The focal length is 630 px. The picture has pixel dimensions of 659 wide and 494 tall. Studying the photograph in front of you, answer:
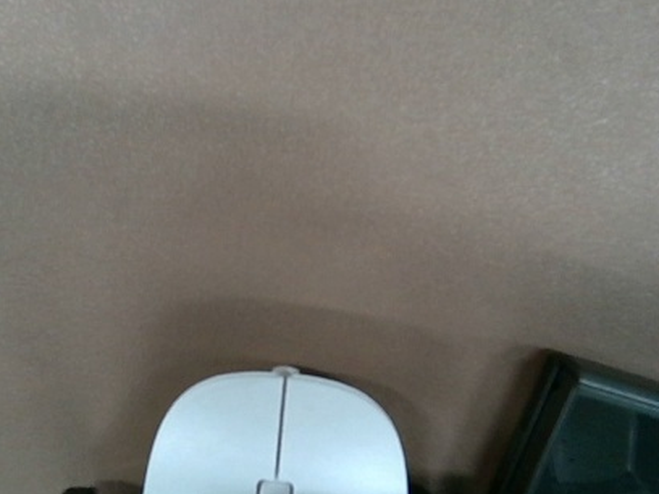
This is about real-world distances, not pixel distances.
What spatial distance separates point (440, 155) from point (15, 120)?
3.42 inches

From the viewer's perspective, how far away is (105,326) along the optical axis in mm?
134

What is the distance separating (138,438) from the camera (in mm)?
138

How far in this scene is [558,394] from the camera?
5.05 inches

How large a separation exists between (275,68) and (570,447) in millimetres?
97

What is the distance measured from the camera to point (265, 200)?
0.425 ft

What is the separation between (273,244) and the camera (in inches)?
5.15

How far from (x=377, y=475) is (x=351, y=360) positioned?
0.03 meters

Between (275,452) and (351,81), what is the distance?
0.242 feet

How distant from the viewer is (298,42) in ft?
0.41

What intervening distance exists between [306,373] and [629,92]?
0.08 meters

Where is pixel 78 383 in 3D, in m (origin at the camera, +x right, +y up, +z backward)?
(-0.057, -0.031, -0.136)

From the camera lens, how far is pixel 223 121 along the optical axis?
0.13 m

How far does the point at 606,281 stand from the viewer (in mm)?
131

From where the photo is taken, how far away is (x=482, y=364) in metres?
0.13

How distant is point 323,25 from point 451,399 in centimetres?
8.1

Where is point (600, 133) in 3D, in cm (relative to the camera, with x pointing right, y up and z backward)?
(5.2, 2.2, -12.7)

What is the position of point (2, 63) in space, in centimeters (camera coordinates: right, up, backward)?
(-6.6, 3.7, -12.5)

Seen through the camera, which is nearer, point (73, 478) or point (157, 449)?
point (157, 449)
